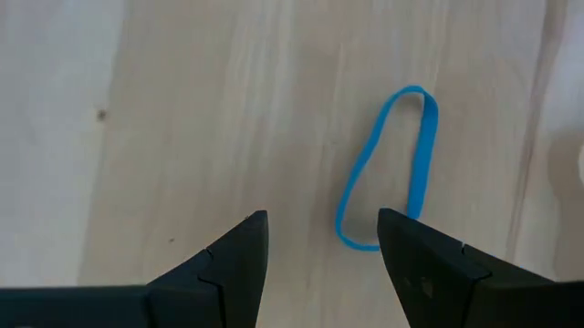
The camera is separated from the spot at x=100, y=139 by 13 centimetres.
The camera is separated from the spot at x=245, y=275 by 7 centimetres.
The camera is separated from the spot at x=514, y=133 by 14 centimetres.
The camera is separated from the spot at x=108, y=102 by 13 centimetres.
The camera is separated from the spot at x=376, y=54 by 14 centimetres.
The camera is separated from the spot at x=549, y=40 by 14 centimetres.
